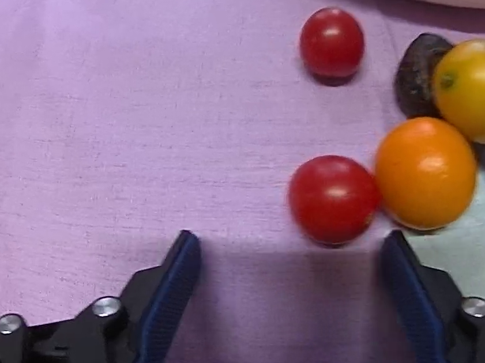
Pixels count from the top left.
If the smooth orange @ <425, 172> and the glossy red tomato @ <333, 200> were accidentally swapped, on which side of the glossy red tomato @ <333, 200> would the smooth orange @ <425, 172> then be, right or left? left
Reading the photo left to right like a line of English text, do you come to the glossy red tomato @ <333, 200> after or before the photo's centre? after
